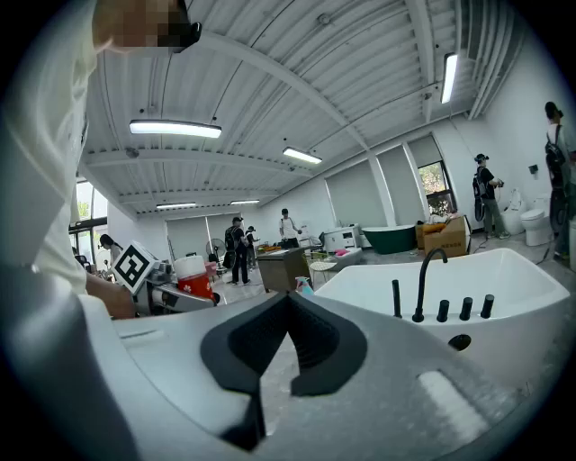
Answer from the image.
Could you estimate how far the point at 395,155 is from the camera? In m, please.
2.595 meters.
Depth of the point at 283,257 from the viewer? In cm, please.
178.5 centimeters.
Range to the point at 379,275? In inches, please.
39.4 inches.
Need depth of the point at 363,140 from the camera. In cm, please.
250.9 centimeters.
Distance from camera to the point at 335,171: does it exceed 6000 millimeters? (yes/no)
No.
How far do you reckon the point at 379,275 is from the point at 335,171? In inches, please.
136.6 inches.
